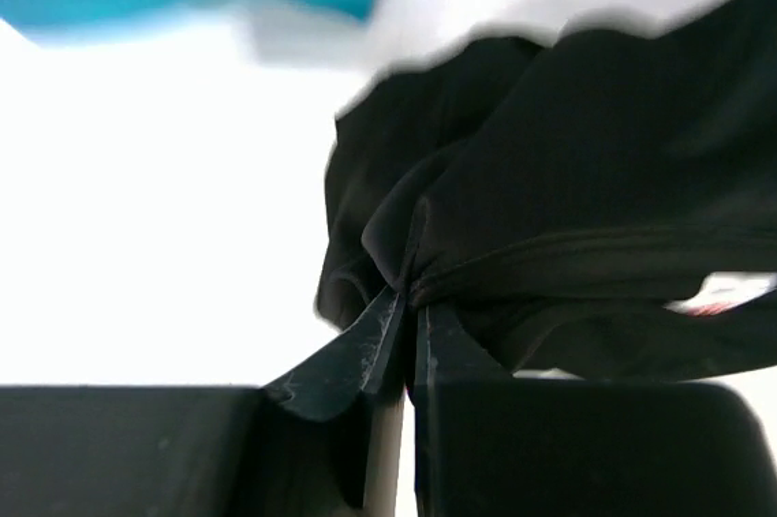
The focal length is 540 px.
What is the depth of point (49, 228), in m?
0.323
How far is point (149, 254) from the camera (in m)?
0.311
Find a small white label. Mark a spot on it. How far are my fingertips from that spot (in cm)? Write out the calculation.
Where the fingertips would meet: pixel (411, 295), depth ≈ 14.9 cm
Small white label: pixel (727, 291), depth ≈ 18.4 cm
Forward = object depth - fingertip depth = 18.4 - 14.9 = 3.5 cm
Right of the fingertips ≈ 10.8 cm
Down from the fingertips ≈ 0.3 cm
Total distance = √(forward² + right² + down²) = √(3.5² + 10.8² + 0.3²) = 11.4 cm
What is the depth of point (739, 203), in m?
0.163
